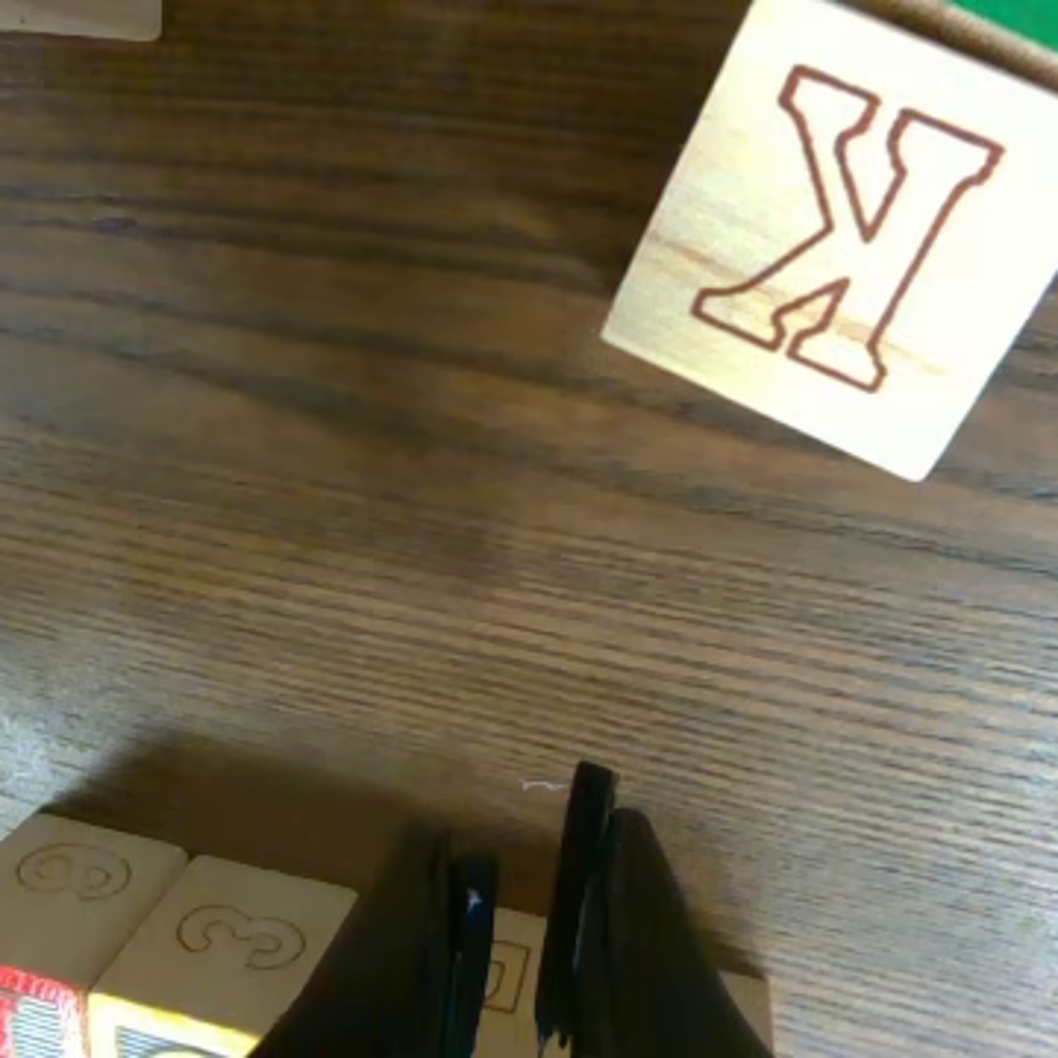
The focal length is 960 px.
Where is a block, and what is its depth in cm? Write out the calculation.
Position in the image: (889, 186)
Edges: (686, 151), (1034, 310)
Size in pixels = √((1034 - 686)² + (310 - 151)²) = 383 px
True size ≈ 3.0 cm
Distance = focal length · true size / size in pixels = 960 · 3.0 / 383 = 7.5 cm
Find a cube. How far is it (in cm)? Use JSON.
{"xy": [204, 983], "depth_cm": 12.8}
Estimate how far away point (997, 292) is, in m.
0.074
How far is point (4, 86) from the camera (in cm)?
12.1
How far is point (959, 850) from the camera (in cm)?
12.2
